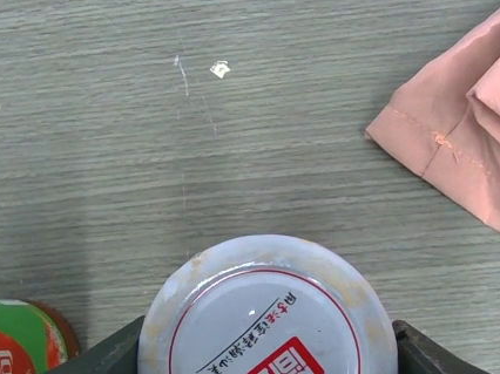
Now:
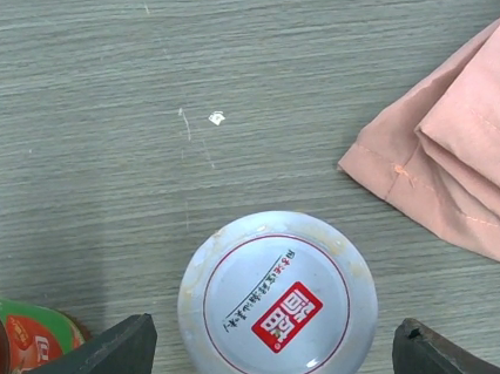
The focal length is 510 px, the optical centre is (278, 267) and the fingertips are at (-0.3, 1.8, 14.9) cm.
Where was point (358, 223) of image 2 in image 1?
[387, 203]
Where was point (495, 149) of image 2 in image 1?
out of view
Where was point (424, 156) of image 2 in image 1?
[474, 125]
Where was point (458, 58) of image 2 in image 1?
out of view
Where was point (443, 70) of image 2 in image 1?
out of view
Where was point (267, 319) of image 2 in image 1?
out of view
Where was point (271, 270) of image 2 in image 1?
[262, 317]
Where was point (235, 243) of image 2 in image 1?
[217, 274]
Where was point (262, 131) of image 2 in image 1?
[274, 87]
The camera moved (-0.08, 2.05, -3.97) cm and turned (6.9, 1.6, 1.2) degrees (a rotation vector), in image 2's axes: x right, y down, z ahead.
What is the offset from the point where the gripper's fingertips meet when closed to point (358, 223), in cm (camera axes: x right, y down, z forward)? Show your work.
Same point in image 1: (387, 203)
Lens distortion: small
Without the rotation = (387, 203) rotated by (-6.9, -1.6, -1.2) degrees = (371, 263)
Shift in y = 263 - 223 = 40 px
Pixels from centre = 263 - 267 = -4 px
Depth = (focal length · move down - pixels from centre · move ahead) / shift = (510 · 2.05 - (-4) · (-3.97)) / 40 = (1045.5 - 15.88) / 40 = 1029.62 / 40 = 25.7 cm
Right of the camera = (x - centre x) · depth / focal length = (358 - 278) · 25.7 / 510 = 4.0 cm
Down from the camera = (y - centre y) · depth / focal length = (223 - 267) · 25.7 / 510 = -2.2 cm
From the fingertips = (right, down, depth) - fingertips = (4.0, -2.2, 25.7) - (-0.3, 1.8, 14.9) = (4.3, -4.0, 10.8) cm
Between the fingers? no
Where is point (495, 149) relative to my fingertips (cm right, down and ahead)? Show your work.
Same point in image 1: out of view, so can't triangulate
Estimated depth ≈ 21.2 cm
Right of the camera = (x - centre x) · depth / focal length = (495 - 278) · 21.2 / 510 = 9.0 cm
Down from the camera = (y - centre y) · depth / focal length = (149 - 267) · 21.2 / 510 = -4.9 cm
From the fingertips = (right, down, depth) - fingertips = (9.0, -4.9, 21.2) - (-0.3, 1.8, 14.9) = (9.3, -6.7, 6.3) cm
Between the fingers? no
